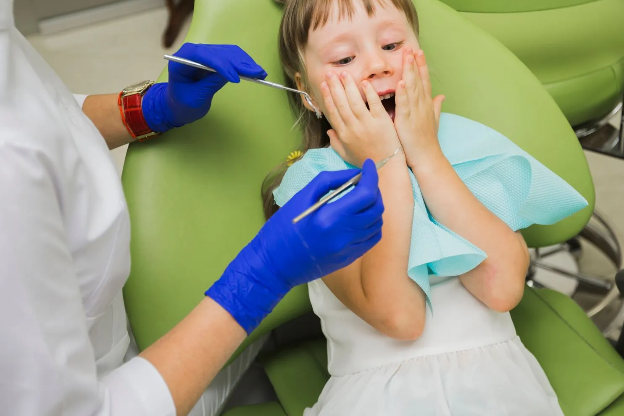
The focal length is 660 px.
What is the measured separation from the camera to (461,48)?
1202mm

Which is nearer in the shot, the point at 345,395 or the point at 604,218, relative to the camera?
the point at 345,395

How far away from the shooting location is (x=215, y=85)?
104cm

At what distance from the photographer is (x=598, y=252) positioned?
1990 mm

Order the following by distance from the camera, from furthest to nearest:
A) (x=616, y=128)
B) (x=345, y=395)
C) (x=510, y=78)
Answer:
(x=616, y=128)
(x=510, y=78)
(x=345, y=395)

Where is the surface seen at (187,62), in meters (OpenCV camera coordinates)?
(-0.18, -0.21, 0.96)

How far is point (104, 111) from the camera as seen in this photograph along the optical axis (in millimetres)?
1131

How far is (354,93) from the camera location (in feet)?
3.32

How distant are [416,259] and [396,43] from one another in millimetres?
361

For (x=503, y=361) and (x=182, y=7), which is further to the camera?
(x=182, y=7)

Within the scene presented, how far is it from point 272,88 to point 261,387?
21.4 inches

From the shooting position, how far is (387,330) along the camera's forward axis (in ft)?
3.10

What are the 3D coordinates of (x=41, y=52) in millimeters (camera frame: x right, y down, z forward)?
(-1419, -817, 3428)

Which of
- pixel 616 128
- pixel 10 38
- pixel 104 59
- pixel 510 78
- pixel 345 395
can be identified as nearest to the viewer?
pixel 10 38

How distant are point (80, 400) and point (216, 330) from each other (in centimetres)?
18

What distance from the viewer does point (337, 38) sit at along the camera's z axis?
1056mm

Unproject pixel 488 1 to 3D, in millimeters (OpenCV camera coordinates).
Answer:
(364, -427, 1382)

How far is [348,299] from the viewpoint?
0.96 m

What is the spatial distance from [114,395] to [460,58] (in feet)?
2.70

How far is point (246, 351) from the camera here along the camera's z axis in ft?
3.86

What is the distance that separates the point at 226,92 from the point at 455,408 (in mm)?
625

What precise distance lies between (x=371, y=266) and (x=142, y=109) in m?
0.46
